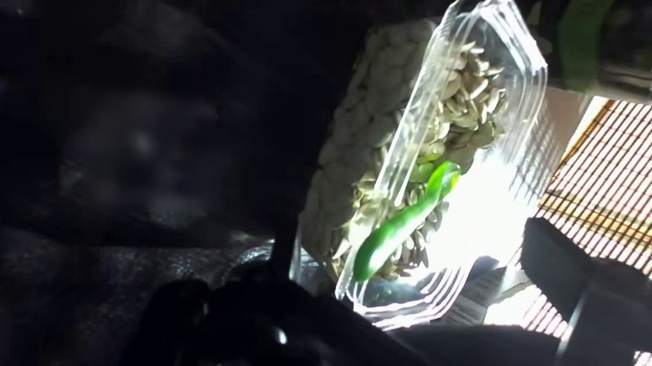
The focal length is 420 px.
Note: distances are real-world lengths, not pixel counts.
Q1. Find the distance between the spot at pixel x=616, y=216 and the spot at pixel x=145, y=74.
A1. around 134.4 cm

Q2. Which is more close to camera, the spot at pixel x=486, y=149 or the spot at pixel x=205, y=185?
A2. the spot at pixel x=205, y=185

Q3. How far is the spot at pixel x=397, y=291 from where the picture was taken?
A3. around 28.3 cm

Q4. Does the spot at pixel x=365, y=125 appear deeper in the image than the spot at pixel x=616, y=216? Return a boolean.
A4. false

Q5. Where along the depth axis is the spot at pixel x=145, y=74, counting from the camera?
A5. around 16.2 cm

